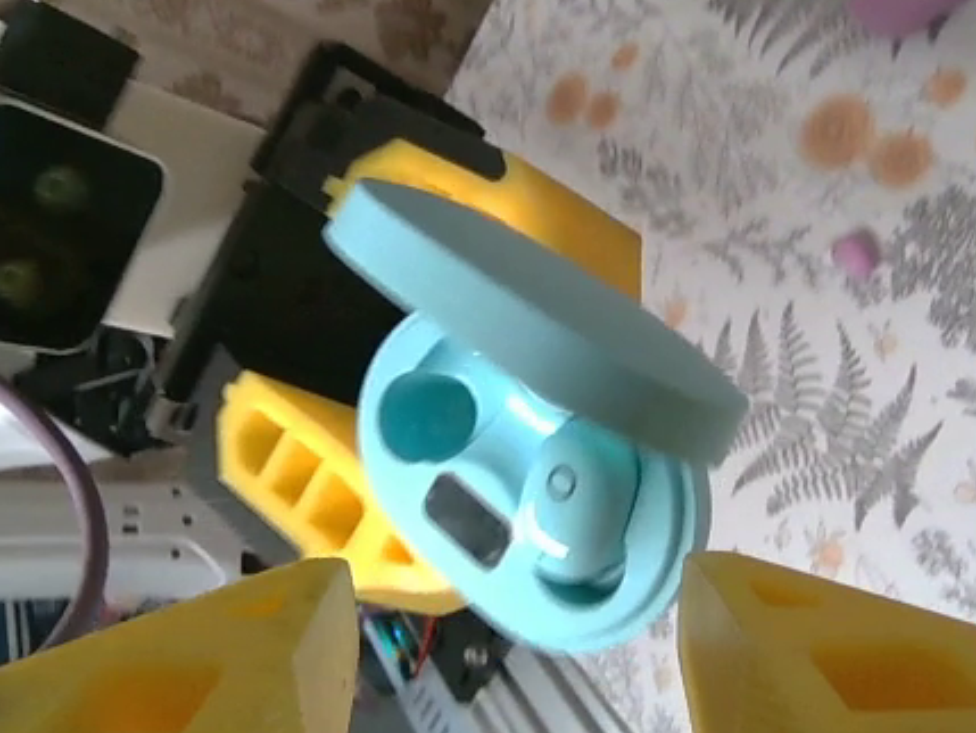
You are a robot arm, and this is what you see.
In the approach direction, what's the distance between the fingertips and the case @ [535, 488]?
around 2.5 cm
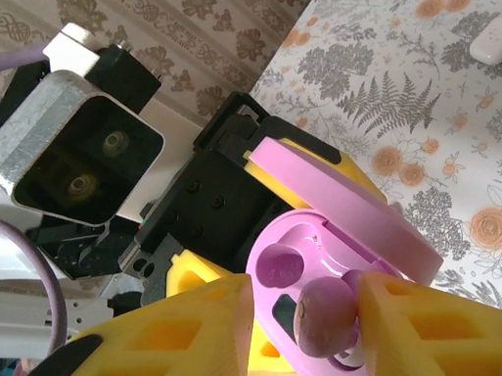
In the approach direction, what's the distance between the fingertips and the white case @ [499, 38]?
around 36.7 cm
